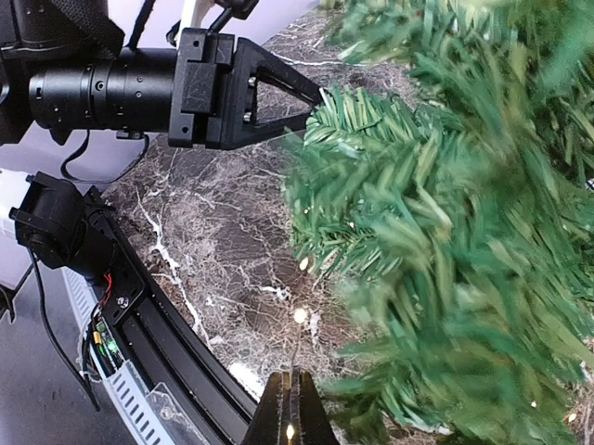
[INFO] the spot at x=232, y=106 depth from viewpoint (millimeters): 165
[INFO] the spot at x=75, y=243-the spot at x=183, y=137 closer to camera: spot at x=183, y=137
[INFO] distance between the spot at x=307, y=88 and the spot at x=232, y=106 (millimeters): 50
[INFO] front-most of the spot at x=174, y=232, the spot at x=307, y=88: spot at x=307, y=88
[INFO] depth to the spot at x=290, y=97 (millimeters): 431
